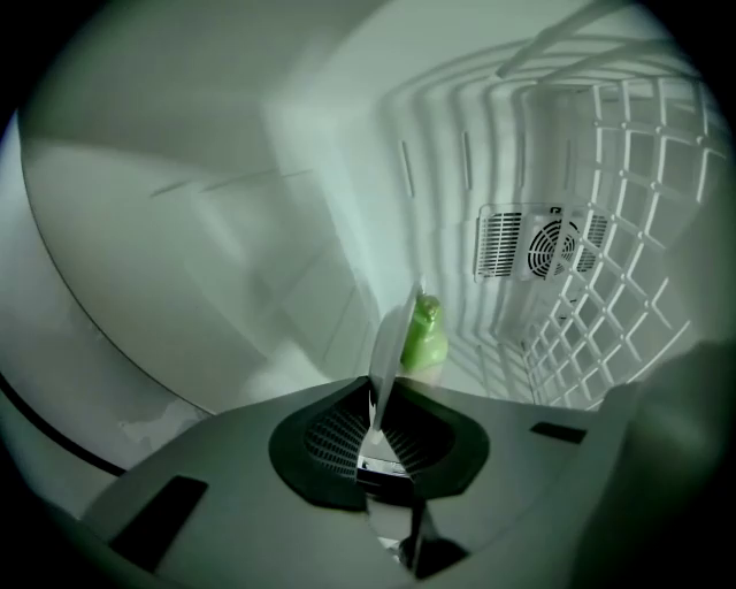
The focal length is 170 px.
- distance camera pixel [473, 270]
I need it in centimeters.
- It's 20.2 cm away.
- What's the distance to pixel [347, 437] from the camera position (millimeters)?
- Estimated at 78 mm.
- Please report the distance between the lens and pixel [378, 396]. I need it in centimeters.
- 8.9 cm, roughly.
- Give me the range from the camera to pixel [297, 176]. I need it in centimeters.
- About 10.6 cm.
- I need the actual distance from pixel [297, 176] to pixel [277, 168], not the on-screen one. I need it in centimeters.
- The distance is about 1.9 cm.
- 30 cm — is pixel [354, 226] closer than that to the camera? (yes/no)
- Yes
